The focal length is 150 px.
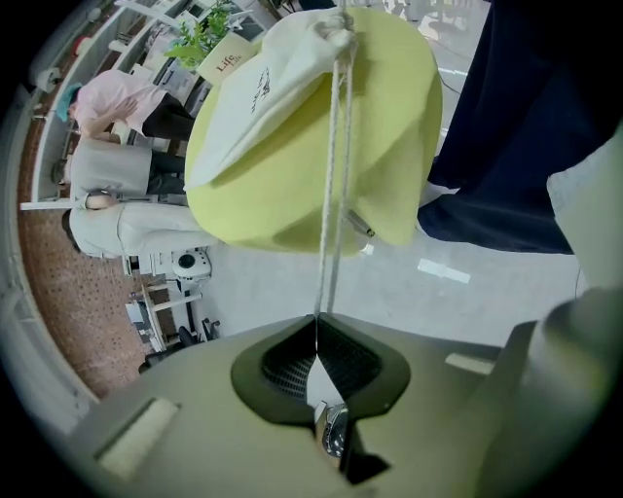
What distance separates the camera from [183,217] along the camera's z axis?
2.859 feet

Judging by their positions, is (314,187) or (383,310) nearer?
(314,187)

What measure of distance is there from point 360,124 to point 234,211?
0.170 meters

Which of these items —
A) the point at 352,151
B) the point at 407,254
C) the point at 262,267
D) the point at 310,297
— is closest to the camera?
the point at 352,151

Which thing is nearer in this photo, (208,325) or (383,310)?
(383,310)

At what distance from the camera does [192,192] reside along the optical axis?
0.229 metres

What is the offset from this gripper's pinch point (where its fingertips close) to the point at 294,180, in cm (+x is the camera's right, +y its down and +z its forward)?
(-2.6, -11.2, 1.7)

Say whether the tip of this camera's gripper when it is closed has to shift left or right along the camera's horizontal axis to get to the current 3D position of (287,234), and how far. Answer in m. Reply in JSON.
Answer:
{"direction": "left", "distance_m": 0.037}

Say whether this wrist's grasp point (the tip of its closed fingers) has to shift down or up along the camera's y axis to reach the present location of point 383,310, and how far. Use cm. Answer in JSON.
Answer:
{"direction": "down", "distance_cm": 30.8}

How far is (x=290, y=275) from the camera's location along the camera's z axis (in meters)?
0.984

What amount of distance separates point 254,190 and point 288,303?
99.5 centimetres

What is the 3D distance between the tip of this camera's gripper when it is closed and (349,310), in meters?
0.798

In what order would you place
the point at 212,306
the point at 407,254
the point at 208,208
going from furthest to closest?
the point at 212,306 > the point at 407,254 > the point at 208,208

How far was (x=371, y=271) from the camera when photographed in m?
0.742

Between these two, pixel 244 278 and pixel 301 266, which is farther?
pixel 244 278

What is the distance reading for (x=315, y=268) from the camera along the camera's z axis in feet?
2.932

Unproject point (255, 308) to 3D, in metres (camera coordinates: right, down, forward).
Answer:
(-0.515, 0.566, 1.182)

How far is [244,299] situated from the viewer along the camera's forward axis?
1.243m

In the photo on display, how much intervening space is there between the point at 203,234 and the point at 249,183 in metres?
1.270

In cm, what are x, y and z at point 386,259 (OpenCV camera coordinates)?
(37.2, 7.4, 70.3)

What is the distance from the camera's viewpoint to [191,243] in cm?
100.3

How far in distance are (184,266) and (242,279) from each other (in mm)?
729

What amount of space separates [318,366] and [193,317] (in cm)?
251.9

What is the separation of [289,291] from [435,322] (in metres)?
0.911

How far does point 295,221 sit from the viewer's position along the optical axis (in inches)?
5.44

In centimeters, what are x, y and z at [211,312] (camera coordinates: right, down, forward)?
(-136.5, 91.0, 162.4)

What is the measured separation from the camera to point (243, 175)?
154 mm
